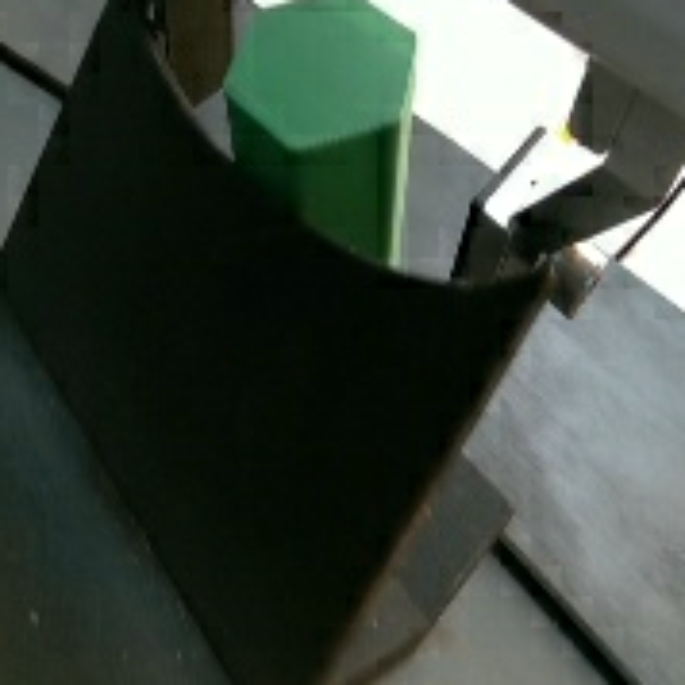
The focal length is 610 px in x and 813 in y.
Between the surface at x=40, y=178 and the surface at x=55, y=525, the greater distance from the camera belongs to the surface at x=40, y=178.
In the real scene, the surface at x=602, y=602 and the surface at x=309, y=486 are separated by 24.0 centimetres, point to point.
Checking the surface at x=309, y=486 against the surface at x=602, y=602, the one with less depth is the surface at x=309, y=486.
